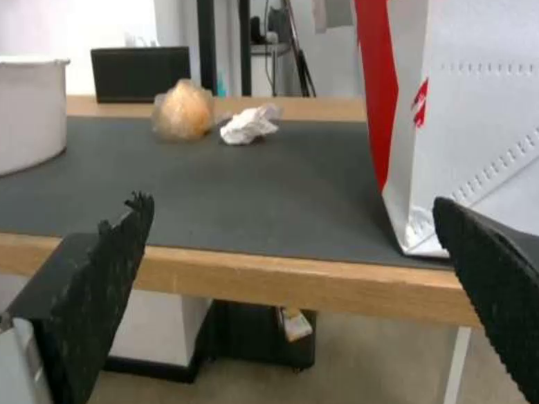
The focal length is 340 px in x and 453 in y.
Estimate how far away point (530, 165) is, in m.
0.199
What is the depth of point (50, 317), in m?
0.073
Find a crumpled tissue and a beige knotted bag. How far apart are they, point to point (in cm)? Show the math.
Crumpled tissue: pixel (249, 126), depth ≈ 46.5 cm
Beige knotted bag: pixel (182, 118), depth ≈ 48.6 cm
Gap across the image ≈ 9.9 cm
Depth gap = 48.6 - 46.5 = 2.1 cm
Total distance = √(gap across the image² + depth gap²) = √(9.9² + 2.1²) = 10.1 cm
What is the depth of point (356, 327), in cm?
145.9
